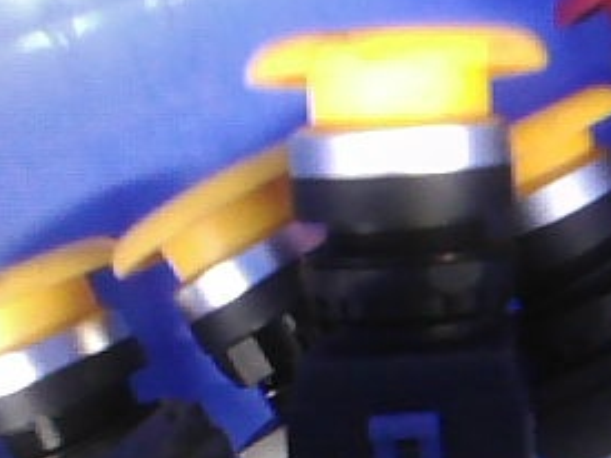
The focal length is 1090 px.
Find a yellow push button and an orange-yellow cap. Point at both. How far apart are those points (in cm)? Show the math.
Yellow push button: pixel (223, 216), depth ≈ 16.5 cm
Orange-yellow cap: pixel (405, 74), depth ≈ 13.1 cm
Offset across the image ≈ 3.4 cm
Depth offset = 16.5 − 13.1 = 3.4 cm
Straight-line distance = √(offset across the image² + depth offset²) = √(3.4² + 3.4²) = 4.8 cm
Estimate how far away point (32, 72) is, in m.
0.20
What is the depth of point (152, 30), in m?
0.20
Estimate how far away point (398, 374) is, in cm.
13.0
